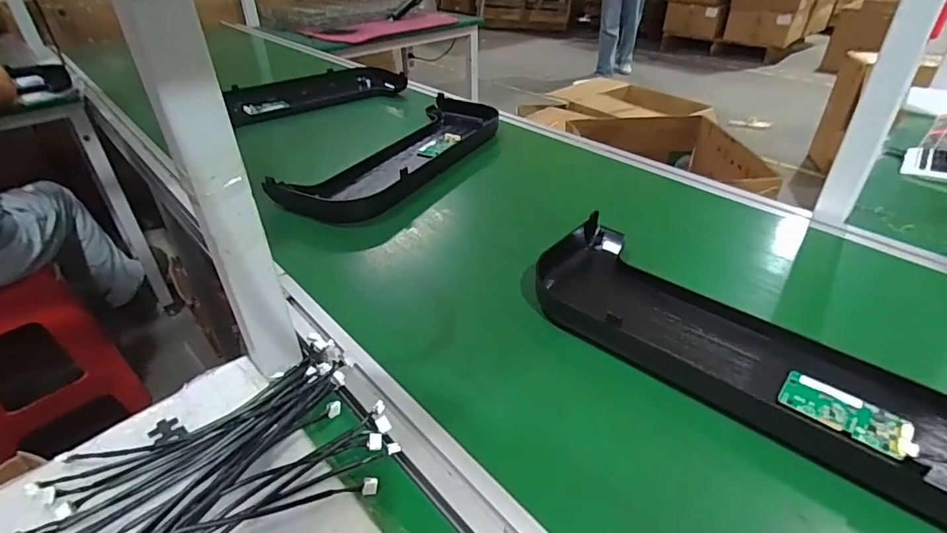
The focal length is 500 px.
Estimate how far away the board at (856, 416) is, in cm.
44.0
